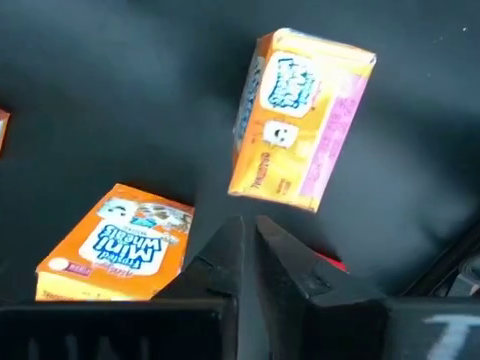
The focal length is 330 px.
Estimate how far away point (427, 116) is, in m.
0.244
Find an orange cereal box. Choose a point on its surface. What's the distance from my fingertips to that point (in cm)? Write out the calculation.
Where the fingertips would meet: pixel (255, 235), depth ≈ 10.9 cm
Orange cereal box: pixel (310, 71), depth ≈ 11.5 cm
Forward = object depth - fingertip depth = 11.5 - 10.9 = 0.6 cm
Right of the fingertips ≈ 2.0 cm
Down from the fingertips ≈ -5.7 cm
Distance = sqrt(forward^2 + right^2 + down^2) = sqrt(0.6^2 + 2.0^2 + (-5.7)^2) = 6.1 cm
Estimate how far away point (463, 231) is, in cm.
27.5
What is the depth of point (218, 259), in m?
0.073
